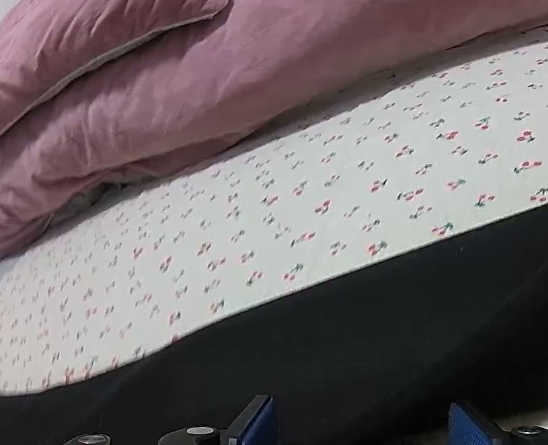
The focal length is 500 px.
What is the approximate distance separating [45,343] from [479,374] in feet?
1.322

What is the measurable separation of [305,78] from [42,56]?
349 millimetres

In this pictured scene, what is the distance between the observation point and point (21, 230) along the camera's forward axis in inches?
28.68

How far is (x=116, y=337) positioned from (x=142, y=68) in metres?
0.341

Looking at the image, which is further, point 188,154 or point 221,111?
point 188,154

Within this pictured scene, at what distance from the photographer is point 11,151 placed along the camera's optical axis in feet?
2.212

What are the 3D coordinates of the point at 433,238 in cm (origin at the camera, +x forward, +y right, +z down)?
(24.5, 8.0, 0.7)

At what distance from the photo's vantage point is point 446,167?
0.299 m

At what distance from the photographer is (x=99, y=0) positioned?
0.532m

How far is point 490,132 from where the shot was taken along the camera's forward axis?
1.015 ft

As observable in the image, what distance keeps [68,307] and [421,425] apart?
0.400 metres

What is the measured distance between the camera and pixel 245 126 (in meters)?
0.534

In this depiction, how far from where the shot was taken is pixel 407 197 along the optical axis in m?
0.294

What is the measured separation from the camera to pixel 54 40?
0.560 meters

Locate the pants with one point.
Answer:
[493,299]

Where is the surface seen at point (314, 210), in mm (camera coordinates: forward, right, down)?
(342, 27, -8)

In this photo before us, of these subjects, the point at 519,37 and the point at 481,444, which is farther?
the point at 519,37

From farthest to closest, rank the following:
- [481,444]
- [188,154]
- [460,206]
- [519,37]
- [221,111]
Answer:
[188,154] > [221,111] > [519,37] > [460,206] > [481,444]
